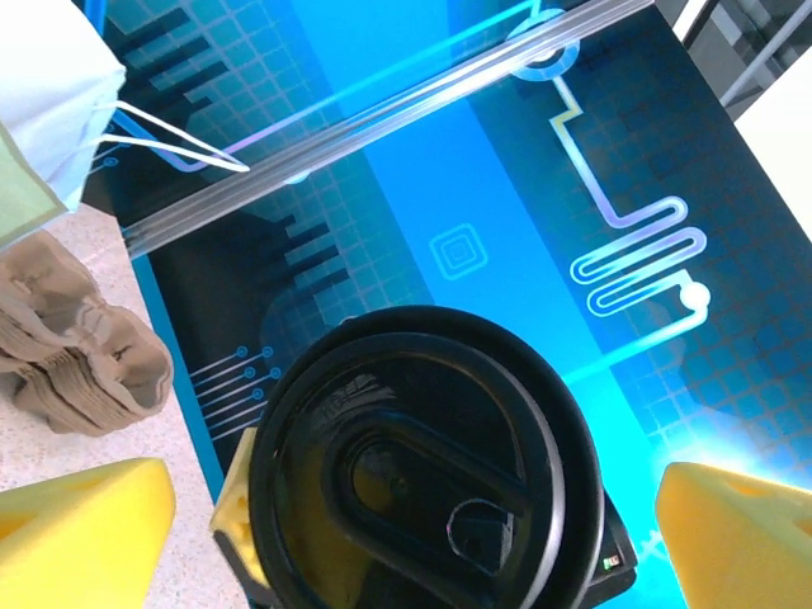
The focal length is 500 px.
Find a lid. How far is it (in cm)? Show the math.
Pixel: (407, 478)
Edge pixels: (253, 458), (561, 458)
Apparent size = 561 - 253 = 308 px
True size ≈ 7.3 cm
Depth = focal length * true size / apparent size = 500 * 7.3 / 308 = 11.9 cm
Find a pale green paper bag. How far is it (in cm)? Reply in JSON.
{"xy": [29, 203], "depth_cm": 21.7}
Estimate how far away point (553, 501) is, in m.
0.096
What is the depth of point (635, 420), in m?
0.696
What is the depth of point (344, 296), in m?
0.792
